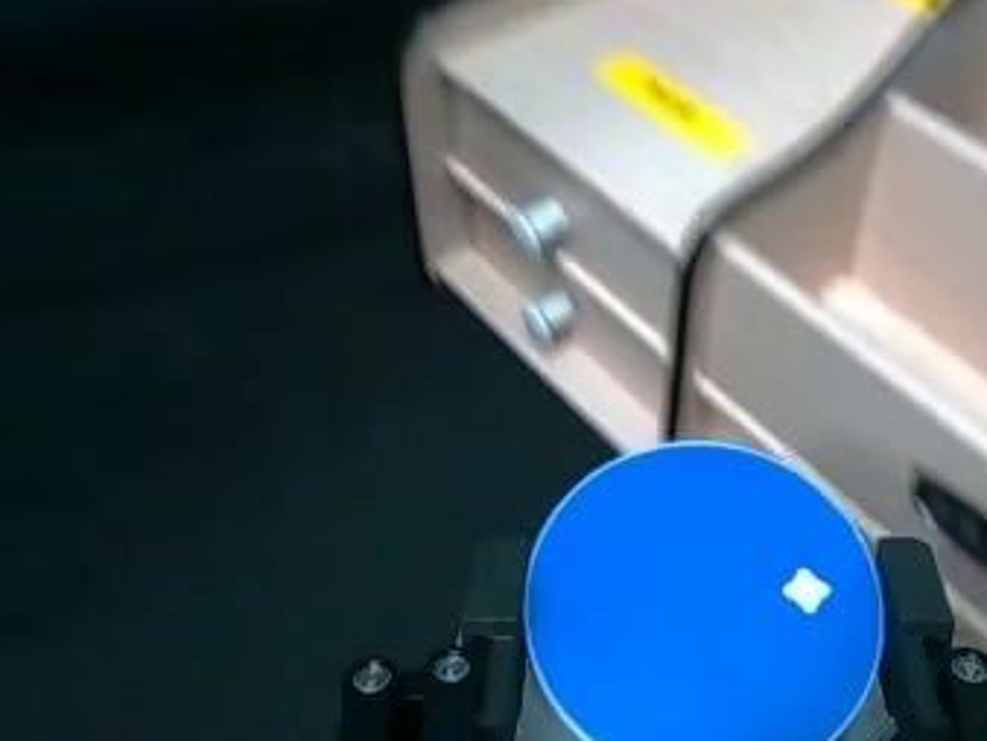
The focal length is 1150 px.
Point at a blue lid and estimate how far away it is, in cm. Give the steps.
Pixel: (705, 608)
Endpoints: (527, 614), (880, 614)
Span in the image = 880 − 527 = 353 px
Real span ≈ 4.7 cm
Distance from the camera = focal length × real span ÷ span in the image = 1150 × 4.7 ÷ 353 = 15.3 cm
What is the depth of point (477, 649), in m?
0.142
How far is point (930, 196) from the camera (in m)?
0.282
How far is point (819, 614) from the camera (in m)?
0.152
